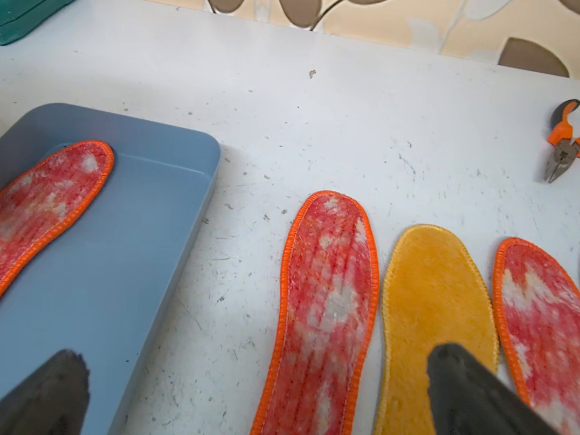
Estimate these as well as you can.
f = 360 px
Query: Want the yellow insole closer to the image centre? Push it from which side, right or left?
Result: right
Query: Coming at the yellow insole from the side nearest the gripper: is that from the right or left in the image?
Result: left
